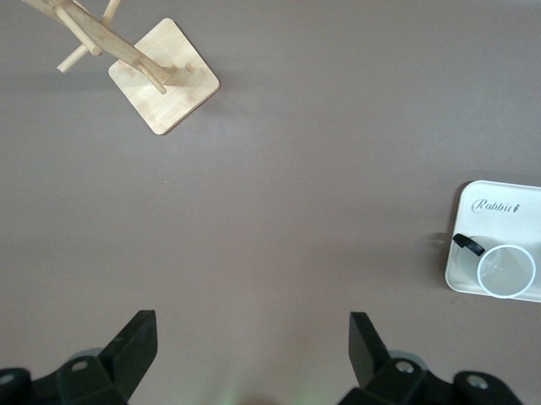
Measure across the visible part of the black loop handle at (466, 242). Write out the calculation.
Physical span: about 6.0 cm
Edge pixels: (453, 236), (483, 251)
Span in pixels = sqrt((483 - 453)^2 + (251 - 236)^2) = 34 px
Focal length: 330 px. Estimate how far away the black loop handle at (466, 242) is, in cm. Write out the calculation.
Depth = focal length * physical span / span in pixels = 330 * 6.0 / 34 = 58.2 cm
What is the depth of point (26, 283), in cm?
70.5
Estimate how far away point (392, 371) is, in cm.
10.4
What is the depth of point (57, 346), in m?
0.721
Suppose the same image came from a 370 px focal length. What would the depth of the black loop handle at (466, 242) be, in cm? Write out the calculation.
Depth = focal length * physical span / span in pixels = 370 * 6.0 / 34 = 65.3 cm
